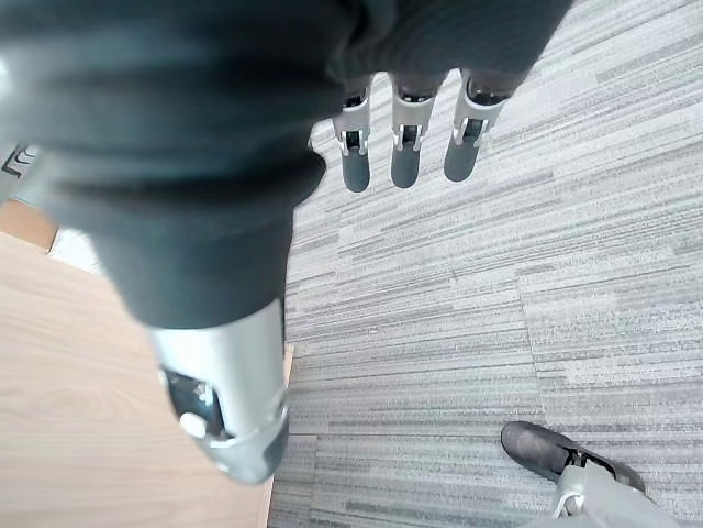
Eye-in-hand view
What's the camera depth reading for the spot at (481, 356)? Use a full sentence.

The range from the camera to the spot at (481, 356) is 23.3 in.

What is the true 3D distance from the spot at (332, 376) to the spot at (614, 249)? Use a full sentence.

Between the spot at (332, 376) and the spot at (614, 249), the distance is 21.7 in.

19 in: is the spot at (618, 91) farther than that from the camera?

yep

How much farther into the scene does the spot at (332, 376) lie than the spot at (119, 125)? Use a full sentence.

Subtracting the depth of the spot at (119, 125) from that of the spot at (332, 376) gives 27.9 in.

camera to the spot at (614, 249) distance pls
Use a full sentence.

The spot at (614, 249) sits 21.1 in from the camera.

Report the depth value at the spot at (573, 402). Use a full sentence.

The spot at (573, 402) appears at a camera distance of 19.8 in.

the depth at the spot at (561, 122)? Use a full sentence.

The camera sees the spot at (561, 122) at a depth of 25.7 in.

